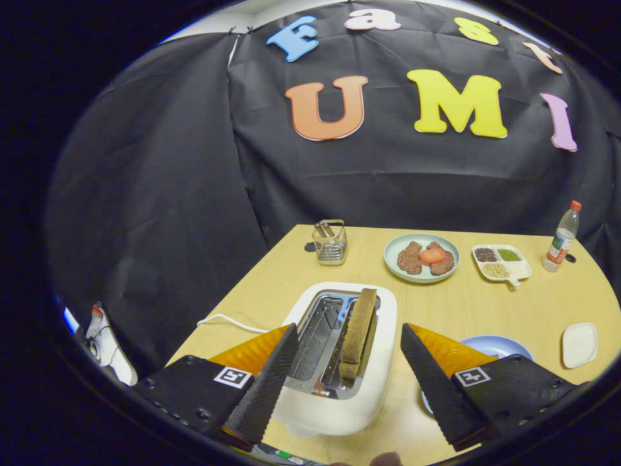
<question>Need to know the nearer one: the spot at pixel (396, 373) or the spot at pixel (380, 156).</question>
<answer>The spot at pixel (396, 373)</answer>
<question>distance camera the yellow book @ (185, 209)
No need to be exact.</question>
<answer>Not in the image</answer>
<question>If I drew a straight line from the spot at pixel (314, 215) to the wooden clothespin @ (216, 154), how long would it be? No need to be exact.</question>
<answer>Can't see any wooden clothespin</answer>
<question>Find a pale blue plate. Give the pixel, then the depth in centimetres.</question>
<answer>(506, 345), 17 cm</answer>
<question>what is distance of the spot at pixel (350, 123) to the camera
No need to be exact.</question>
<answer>Approx. 63 cm</answer>
